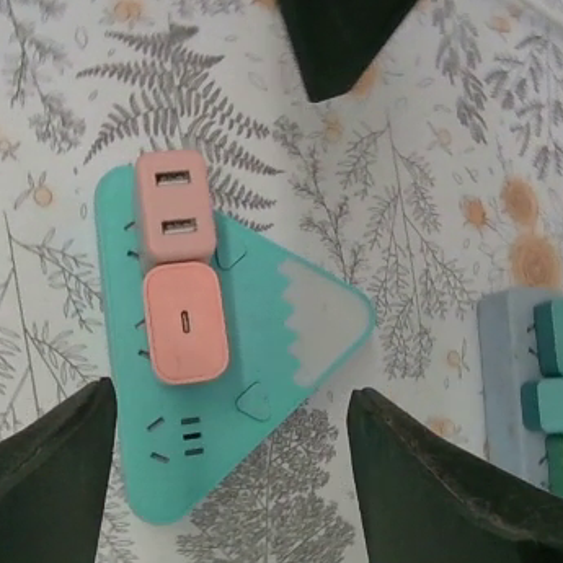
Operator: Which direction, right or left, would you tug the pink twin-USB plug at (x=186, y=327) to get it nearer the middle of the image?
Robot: right
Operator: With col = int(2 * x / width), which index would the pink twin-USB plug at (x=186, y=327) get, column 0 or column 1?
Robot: column 0
